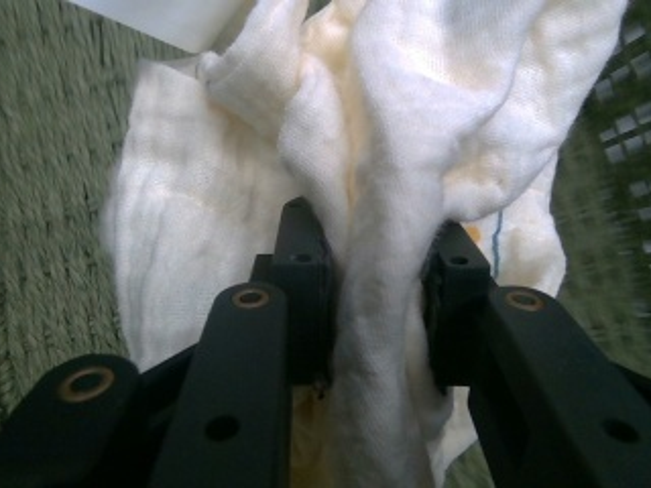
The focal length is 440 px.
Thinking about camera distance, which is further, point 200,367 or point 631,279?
point 631,279

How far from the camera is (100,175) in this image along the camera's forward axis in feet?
0.570

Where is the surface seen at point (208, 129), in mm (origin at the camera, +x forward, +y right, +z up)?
(133, -35, 35)

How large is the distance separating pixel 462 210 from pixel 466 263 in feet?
0.061

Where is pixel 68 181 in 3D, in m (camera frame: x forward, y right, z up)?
(0.173, -0.100, 0.024)

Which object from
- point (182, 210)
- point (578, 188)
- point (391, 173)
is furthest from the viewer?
point (578, 188)

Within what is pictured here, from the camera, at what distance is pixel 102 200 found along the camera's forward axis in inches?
6.79

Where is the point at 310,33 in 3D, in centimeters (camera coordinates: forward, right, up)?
(10.8, -0.4, 5.2)

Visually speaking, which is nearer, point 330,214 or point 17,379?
point 330,214

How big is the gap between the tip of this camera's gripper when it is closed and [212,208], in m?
0.050

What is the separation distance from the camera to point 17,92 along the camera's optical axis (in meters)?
0.175

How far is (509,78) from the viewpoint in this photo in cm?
9.3

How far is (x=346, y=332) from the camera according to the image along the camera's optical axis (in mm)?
87

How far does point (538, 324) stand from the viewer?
0.234 ft

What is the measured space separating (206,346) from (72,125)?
0.150 m

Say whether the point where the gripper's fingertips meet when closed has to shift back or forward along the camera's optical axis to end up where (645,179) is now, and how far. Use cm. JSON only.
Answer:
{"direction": "forward", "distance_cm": 5.5}

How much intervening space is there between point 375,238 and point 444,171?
21 millimetres

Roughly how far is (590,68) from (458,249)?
55 mm

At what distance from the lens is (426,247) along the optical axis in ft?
0.286

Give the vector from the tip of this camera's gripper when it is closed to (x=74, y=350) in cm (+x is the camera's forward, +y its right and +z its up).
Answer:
(5.4, -10.6, -3.8)

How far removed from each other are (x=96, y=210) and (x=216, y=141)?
0.231 ft

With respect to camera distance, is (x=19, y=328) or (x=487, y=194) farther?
(x=19, y=328)

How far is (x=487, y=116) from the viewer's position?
0.304 feet

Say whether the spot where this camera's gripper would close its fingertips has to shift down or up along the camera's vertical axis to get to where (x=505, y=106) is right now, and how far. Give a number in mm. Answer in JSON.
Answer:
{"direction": "up", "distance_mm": 33}

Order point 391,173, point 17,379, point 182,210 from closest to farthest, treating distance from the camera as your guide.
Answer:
point 391,173
point 182,210
point 17,379

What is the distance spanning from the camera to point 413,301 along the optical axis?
3.57 inches
